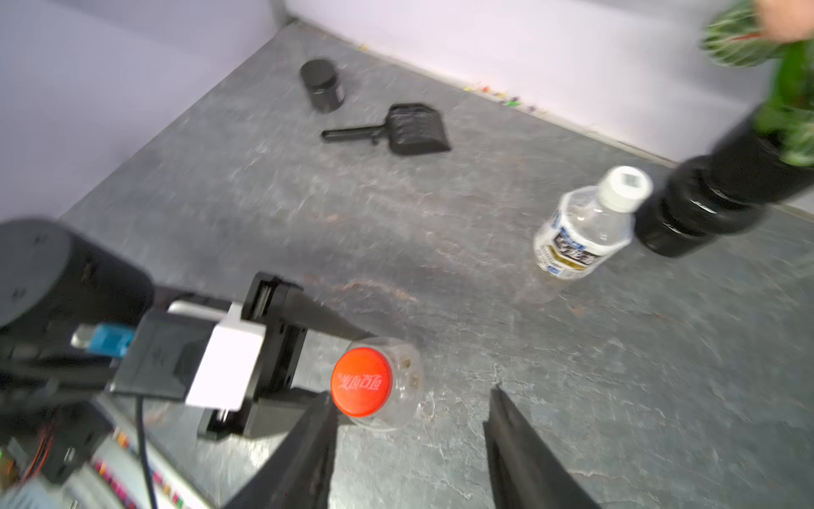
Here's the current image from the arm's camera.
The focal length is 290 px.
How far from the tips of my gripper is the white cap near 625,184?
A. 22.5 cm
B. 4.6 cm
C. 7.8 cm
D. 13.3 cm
A. 22.5 cm
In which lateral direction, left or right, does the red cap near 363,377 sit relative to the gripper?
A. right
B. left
B. left
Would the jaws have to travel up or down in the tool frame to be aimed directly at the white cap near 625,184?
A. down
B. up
B. up
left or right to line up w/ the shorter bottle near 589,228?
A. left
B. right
B. right
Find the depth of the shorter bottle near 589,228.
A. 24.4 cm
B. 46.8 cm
A. 24.4 cm
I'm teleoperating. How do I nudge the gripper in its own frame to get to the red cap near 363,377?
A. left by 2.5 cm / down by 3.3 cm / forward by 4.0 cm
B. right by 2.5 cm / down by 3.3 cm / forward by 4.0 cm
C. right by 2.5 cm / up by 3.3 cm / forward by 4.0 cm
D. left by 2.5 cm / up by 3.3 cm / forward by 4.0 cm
A. left by 2.5 cm / down by 3.3 cm / forward by 4.0 cm
